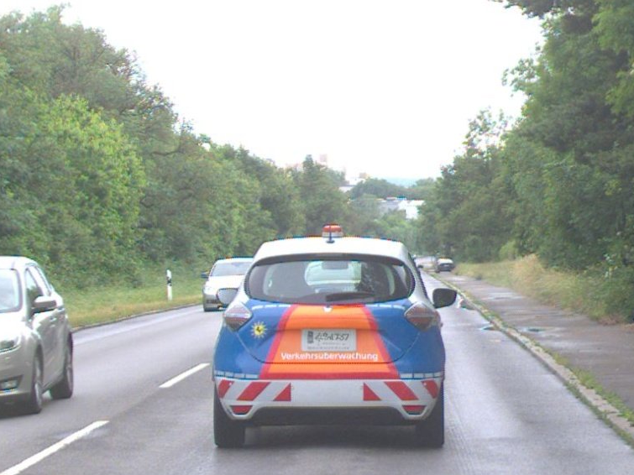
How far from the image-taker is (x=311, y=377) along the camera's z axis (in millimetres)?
20061

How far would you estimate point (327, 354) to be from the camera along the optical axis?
2003cm

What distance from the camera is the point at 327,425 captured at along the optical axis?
20.1m

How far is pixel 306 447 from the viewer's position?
819 inches

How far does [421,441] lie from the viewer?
21767 mm

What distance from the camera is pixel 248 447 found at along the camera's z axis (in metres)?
20.2

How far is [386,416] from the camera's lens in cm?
1997

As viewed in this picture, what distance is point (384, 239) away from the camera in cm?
2094
